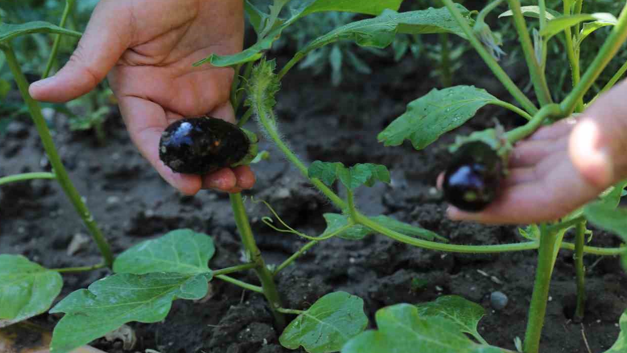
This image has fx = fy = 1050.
**How far is the eggplant with green calyx at 205,145 from me, looking through this camera?**
82.4 centimetres

**Please tell me the depth of the thick plant stalk at 537,311 as seen from the camera.**
75.9 centimetres

**I want to know how far the thick plant stalk at 537,311 is from the eggplant with green calyx at 205,145.**
28.4 centimetres

**Tell me how far into the scene point 155,89 sits, measured from the camera.**
91.6 centimetres

**Not the pixel distance, the real one: how far is point 22,291 from point 207,155?**
23.7 centimetres

